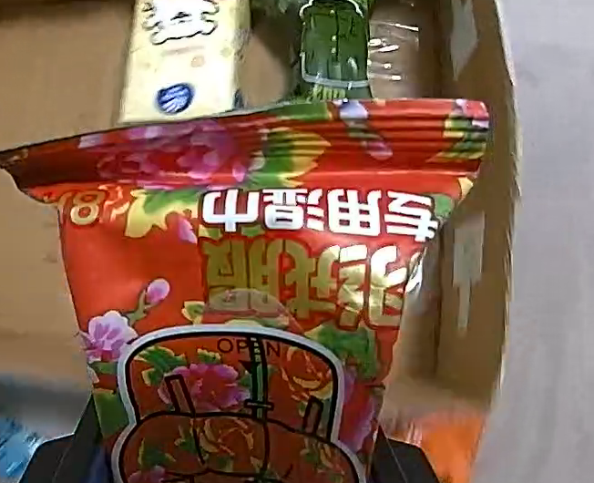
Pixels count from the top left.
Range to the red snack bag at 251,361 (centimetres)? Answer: 8.7 cm
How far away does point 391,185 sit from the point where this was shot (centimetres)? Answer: 8.6 cm
